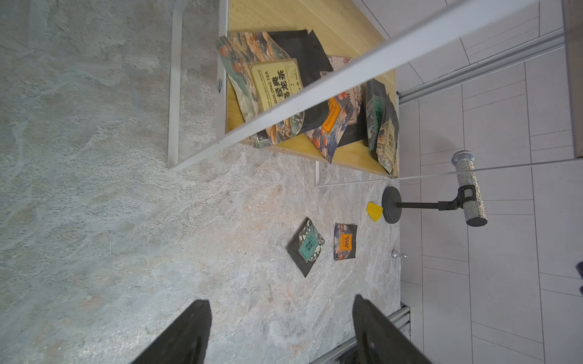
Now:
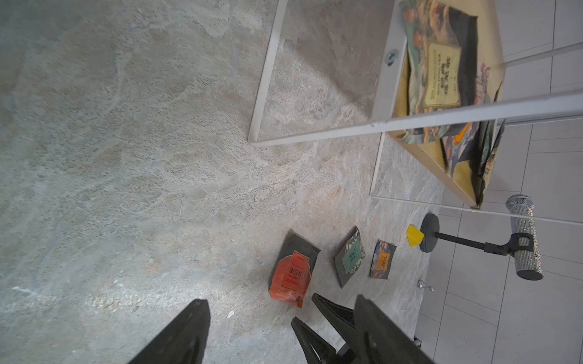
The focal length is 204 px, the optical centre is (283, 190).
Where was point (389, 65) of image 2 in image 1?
[219, 91]
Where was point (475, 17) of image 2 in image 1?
[305, 30]
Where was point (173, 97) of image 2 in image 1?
[79, 148]
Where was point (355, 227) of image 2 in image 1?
[306, 218]
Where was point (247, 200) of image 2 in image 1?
[181, 220]
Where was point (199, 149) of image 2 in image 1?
[117, 188]
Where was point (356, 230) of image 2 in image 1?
[307, 221]
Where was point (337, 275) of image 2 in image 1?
[297, 266]
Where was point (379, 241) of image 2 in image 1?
[337, 225]
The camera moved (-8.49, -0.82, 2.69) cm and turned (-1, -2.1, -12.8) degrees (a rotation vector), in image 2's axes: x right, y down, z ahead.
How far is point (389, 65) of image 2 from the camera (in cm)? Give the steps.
In image 1: (219, 91)
Lens distortion: small, but non-square pixels can throw off triangulation
Depth: about 11.9 cm
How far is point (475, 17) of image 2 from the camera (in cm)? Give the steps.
In image 1: (305, 30)
Lens distortion: small, but non-square pixels can throw off triangulation
Depth: about 14.9 cm
